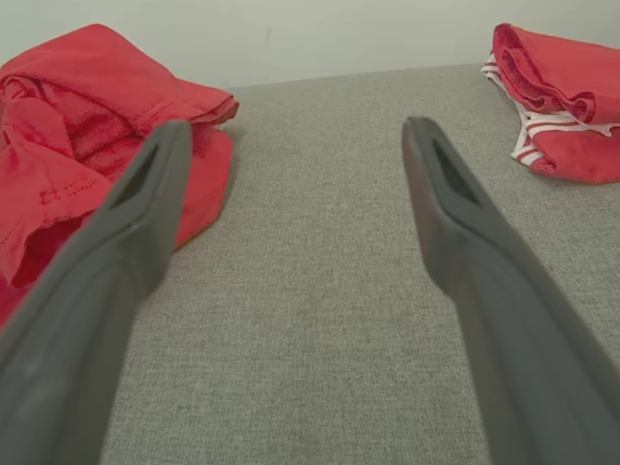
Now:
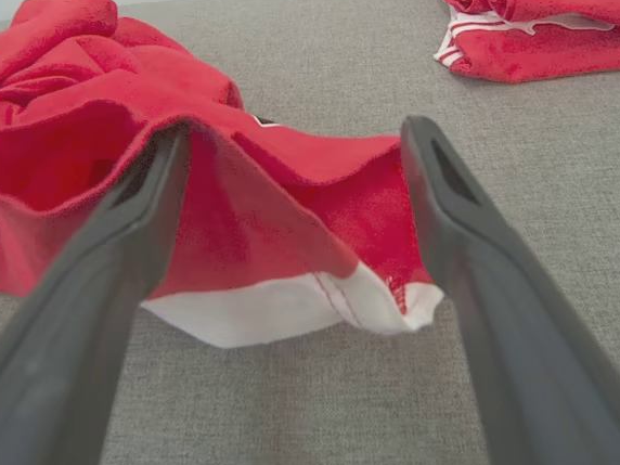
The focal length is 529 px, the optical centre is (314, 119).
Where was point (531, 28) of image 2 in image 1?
[608, 130]
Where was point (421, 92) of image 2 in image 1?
[505, 191]
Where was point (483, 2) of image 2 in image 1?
[556, 103]
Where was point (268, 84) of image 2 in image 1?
[351, 179]
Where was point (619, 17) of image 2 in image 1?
out of view
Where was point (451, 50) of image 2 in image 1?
[528, 149]
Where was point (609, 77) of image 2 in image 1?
out of view
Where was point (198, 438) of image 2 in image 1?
out of view
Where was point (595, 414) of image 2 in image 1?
on the gripper
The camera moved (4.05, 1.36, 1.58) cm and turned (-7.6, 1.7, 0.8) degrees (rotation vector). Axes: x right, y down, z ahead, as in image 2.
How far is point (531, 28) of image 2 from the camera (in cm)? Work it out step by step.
In image 1: (608, 130)
Lens distortion: small
With the camera's turn undone = (608, 130) rotated by (7.6, -1.7, -0.8) degrees = (589, 56)
Disparity in x = 589 − 531 = 58 px
Pixels from centre = 589 − 314 = 275 px
Depth = (focal length × move right − pixels from centre × move ahead) / disparity = (529 × 4.05 − 275 × 1.58) / 58 = (2142.45 − 434.5) / 58 = 1707.95 / 58 = 29.4 cm
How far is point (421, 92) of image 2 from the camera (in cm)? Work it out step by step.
In image 1: (505, 191)
Lens distortion: small
With the camera's turn undone = (505, 191) rotated by (7.6, -1.7, -0.8) degrees = (486, 118)
Disparity in x = 486 − 421 = 65 px
Pixels from centre = 486 − 314 = 172 px
Depth = (focal length × move right − pixels from centre × move ahead) / disparity = (529 × 4.05 − 172 × 1.58) / 65 = (2142.45 − 271.76) / 65 = 1870.69 / 65 = 28.8 cm
